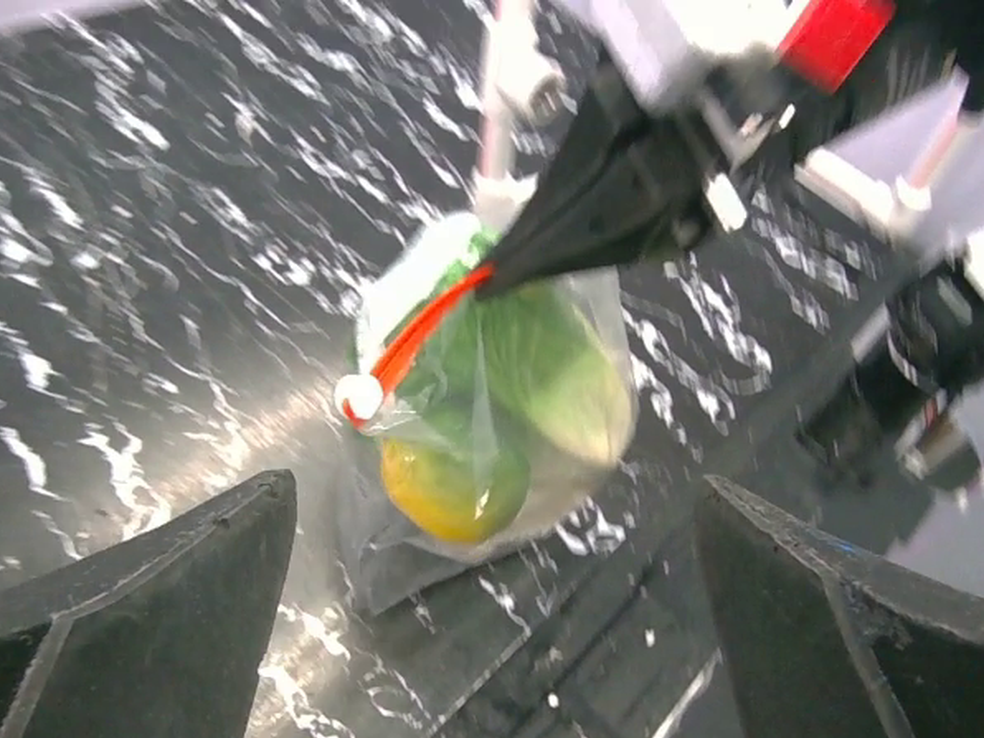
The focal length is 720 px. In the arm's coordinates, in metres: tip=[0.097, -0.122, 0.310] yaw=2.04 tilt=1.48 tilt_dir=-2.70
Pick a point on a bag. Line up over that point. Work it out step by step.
Bag: pixel (487, 392)
Spot straight below the gripper: (371, 734)
Gap right in the image ≈ 0.025 m
Gap up in the image ≈ 0.114 m
Image right, in the arm's axes = (cos(yaw), sin(yaw)) = (cos(2.04), sin(2.04)) = (-0.452, 0.892)
Image up, in the arm's axes = (-sin(yaw), cos(yaw)) = (-0.892, -0.452)
Move = gap right × image right + gap up × image up = 0.025 × (-0.452, 0.892) + 0.114 × (-0.892, -0.452) = (-0.113, -0.029) m
Goal = tip + move = (0.097, -0.122) + (-0.113, -0.029) = (-0.016, -0.151) m
Distance to move = √((-0.113)² + (-0.029)²) = 0.117 m
Already lined up (within 0.02 m)? 0.117 ≥ 0.02, so no
